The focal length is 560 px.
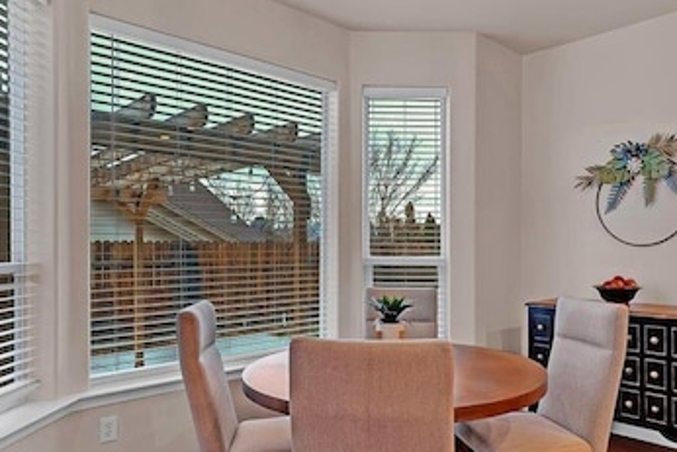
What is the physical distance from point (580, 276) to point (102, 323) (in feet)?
9.74

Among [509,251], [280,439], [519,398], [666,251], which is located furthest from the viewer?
[509,251]

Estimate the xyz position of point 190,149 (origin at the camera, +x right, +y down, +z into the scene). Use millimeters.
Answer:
(-795, -415, 3202)

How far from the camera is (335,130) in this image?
150 inches

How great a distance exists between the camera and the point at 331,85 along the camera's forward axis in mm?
3812

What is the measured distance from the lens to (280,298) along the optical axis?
3.58 metres

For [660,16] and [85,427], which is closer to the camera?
[85,427]

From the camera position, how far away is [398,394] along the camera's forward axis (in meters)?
1.49

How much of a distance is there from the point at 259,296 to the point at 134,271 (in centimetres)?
77

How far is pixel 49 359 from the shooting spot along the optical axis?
2632mm

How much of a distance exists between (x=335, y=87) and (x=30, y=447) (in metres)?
2.63

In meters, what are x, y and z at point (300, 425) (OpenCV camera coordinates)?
(-0.10, 0.56, 1.58)

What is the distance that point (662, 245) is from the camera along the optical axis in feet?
11.0

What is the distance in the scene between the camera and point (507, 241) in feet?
13.2

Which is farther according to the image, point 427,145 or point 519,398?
point 427,145

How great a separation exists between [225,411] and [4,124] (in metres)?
1.52

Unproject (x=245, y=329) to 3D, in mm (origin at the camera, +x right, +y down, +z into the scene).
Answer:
(-542, 625, 3419)

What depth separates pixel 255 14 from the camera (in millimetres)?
3422

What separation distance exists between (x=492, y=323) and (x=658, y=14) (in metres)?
2.26

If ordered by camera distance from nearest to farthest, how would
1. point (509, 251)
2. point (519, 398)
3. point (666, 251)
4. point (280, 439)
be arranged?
1. point (519, 398)
2. point (280, 439)
3. point (666, 251)
4. point (509, 251)

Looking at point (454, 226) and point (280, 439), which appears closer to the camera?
point (280, 439)

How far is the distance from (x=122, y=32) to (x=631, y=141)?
3066 millimetres

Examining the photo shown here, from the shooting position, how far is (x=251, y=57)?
11.2 feet
